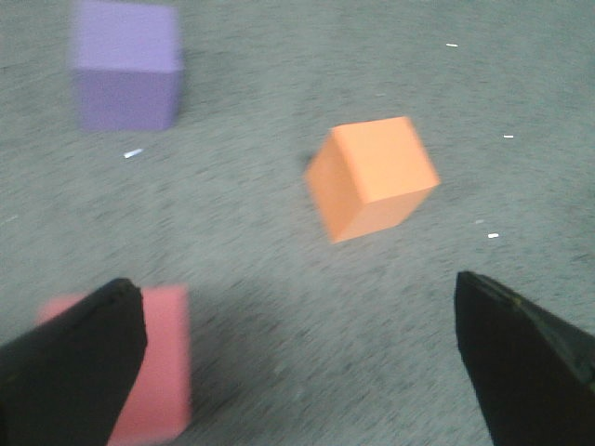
Camera distance of the spot at pixel (x=470, y=280)? Report lengths in centimetres.
9.7
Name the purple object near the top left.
A cube-shaped block
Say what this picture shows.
Purple, orange and red-pink cubes sit on a grey surface, with two dark gripper fingers at the bottom of the view.
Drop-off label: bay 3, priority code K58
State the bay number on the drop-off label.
Bay 3
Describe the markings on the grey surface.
It is scattered with small, pale flecks.
Depth estimate for the red-pink cube at pixel (x=159, y=363), please. Report lengths in centimetres.
20.2
